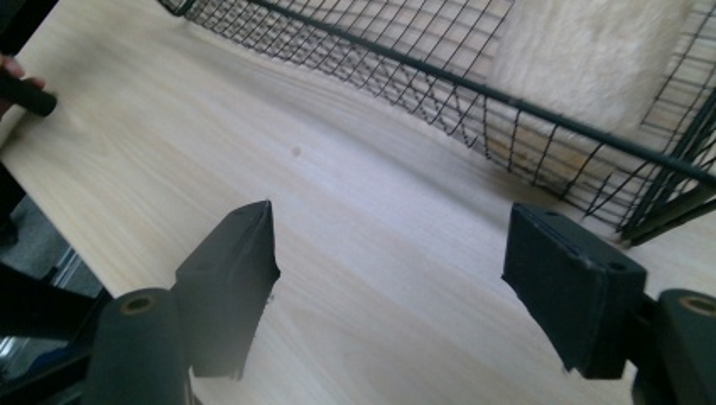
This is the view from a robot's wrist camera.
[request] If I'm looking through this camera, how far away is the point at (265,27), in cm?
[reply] Looks like 28.3 centimetres.
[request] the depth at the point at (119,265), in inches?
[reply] About 10.2 inches from the camera.
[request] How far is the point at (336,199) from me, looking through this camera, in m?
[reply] Roughly 0.217 metres.
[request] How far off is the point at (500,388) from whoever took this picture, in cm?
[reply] It's 16.2 centimetres away.
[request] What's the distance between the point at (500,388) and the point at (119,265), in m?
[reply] It's about 0.254 metres.
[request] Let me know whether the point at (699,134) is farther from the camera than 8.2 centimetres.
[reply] yes
